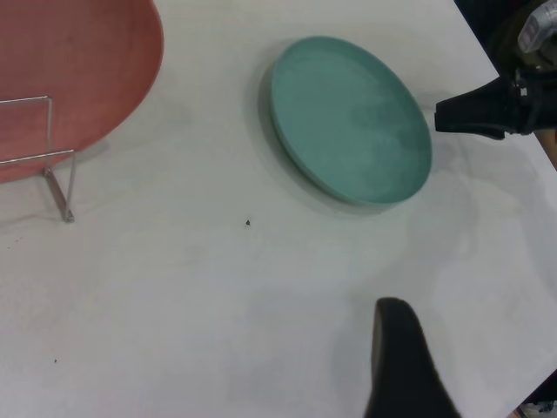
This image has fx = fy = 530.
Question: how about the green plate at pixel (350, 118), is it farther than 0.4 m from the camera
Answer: Yes.

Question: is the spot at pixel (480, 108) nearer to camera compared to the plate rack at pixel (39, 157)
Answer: No.

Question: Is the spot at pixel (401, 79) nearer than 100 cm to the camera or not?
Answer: Yes.

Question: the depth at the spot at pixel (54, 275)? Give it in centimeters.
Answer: 35.9

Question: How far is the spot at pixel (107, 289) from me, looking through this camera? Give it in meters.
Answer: 0.372

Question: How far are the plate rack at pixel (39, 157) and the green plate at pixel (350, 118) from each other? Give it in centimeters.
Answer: 31.3

